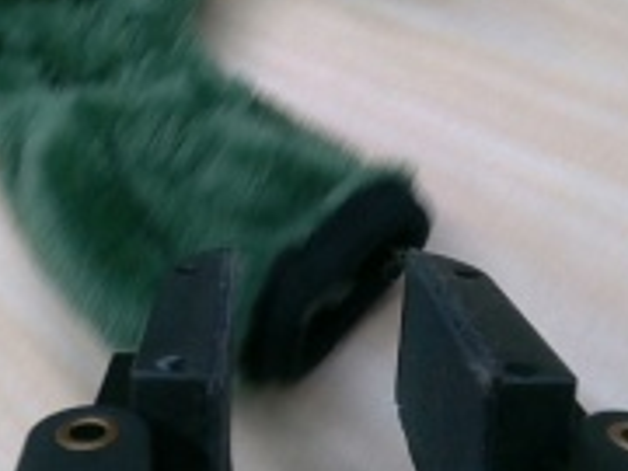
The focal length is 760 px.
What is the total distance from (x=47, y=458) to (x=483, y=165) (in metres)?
0.129

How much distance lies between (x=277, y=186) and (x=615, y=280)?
0.069 metres

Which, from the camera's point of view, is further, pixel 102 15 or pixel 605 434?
pixel 102 15

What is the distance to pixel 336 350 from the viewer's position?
0.147 meters

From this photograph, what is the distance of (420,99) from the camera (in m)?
0.183

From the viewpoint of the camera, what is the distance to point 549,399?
71 mm

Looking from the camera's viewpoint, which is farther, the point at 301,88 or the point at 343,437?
the point at 301,88

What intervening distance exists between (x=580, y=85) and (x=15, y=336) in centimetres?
13.8

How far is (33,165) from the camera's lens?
0.149m

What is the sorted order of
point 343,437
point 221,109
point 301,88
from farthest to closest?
point 301,88 → point 221,109 → point 343,437

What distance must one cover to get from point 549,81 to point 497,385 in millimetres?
129

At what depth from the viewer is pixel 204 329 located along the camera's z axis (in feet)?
0.259

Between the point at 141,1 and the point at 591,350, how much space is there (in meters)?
0.124

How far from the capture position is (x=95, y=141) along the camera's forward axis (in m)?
0.151

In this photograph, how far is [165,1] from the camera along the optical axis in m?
0.179

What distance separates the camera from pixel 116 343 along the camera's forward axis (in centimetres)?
13.3

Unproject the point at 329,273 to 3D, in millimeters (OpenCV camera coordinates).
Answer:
(2, 6, 114)

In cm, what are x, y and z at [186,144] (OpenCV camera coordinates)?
(-2.7, -1.9, 15.7)

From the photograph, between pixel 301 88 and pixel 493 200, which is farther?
pixel 301 88

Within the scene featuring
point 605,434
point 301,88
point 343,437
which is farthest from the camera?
point 301,88

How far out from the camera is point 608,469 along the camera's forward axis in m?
0.065

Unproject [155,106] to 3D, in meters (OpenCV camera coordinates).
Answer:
(-0.034, -0.028, 0.161)

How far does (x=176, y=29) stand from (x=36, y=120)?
0.042 m
